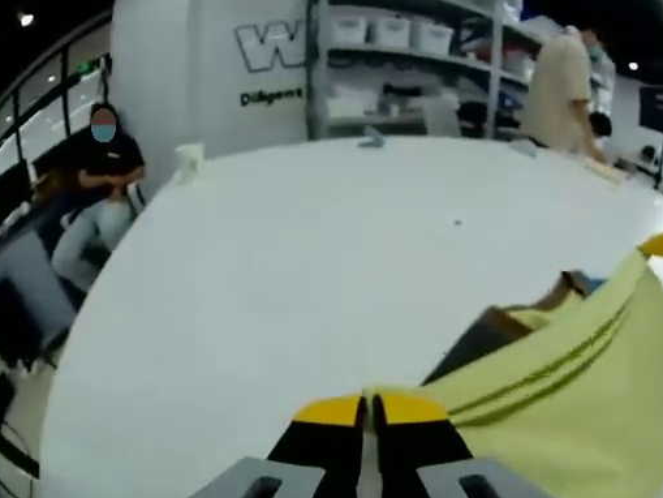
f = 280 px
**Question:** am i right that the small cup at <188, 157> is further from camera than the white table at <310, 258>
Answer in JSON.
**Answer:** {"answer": true}

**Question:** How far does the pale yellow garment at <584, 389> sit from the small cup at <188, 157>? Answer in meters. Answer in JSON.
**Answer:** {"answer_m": 0.703}

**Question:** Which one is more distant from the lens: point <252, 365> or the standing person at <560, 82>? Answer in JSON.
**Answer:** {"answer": "standing person at <560, 82>"}

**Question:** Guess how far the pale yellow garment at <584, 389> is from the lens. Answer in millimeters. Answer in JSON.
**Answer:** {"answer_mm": 100}

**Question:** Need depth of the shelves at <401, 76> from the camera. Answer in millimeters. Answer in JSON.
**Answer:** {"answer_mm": 2227}

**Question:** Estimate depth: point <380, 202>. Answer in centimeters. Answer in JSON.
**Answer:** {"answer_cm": 38.5}

